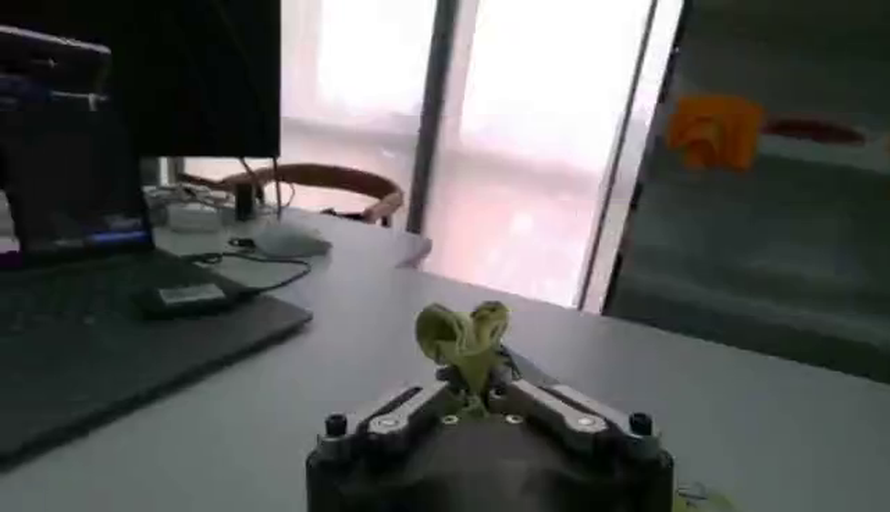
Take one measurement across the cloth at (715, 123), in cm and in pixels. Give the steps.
True size: about 14.8 cm
Edge pixels: (714, 166), (717, 97)
Size in pixels = sqrt((717 - 714)^2 + (166 - 97)^2) = 69 px
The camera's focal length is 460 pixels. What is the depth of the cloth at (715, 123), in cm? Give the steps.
Distance from the camera = focal length * true size / size in pixels = 460 * 14.8 / 69 = 98.7 cm
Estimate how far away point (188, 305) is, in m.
0.40
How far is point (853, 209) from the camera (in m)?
1.27
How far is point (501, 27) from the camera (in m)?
1.61
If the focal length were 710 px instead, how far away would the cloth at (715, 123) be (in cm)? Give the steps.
Distance from the camera = focal length * true size / size in pixels = 710 * 14.8 / 69 = 152.3 cm
